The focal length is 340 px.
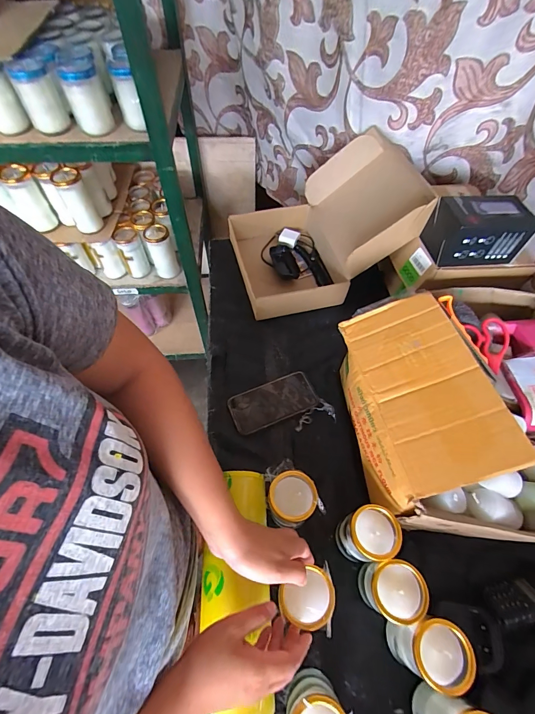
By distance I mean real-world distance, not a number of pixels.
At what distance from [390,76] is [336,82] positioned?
0.127 meters

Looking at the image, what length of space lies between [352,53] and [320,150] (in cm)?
21.0

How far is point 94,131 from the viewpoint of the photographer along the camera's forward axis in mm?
633

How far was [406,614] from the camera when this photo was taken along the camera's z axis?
38.9 centimetres

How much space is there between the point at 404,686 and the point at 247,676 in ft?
0.866

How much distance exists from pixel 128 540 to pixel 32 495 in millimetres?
73

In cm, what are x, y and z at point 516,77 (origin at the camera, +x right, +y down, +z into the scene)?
(47.0, -52.8, 63.5)

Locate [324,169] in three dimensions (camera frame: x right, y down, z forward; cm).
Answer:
(13.6, -44.5, 79.7)

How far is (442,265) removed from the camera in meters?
0.605

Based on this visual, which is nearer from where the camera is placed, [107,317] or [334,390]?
[107,317]

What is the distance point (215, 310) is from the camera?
75.6 cm

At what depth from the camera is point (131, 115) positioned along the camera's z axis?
626 millimetres

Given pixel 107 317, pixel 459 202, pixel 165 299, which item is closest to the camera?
pixel 107 317

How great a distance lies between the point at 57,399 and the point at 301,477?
13.90 inches

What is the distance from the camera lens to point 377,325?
0.526m

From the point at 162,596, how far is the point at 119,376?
8.00 inches

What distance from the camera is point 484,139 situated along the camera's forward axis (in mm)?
734

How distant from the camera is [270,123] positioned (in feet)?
2.998

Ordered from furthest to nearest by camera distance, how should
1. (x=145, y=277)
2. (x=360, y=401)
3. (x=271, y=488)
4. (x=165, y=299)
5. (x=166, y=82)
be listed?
1. (x=165, y=299)
2. (x=145, y=277)
3. (x=166, y=82)
4. (x=360, y=401)
5. (x=271, y=488)

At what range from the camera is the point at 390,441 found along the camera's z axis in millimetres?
449

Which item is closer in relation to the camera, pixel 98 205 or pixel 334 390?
pixel 334 390

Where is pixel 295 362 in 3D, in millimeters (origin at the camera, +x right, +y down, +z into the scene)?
(58, 12, 688)

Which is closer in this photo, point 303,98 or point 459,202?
point 459,202
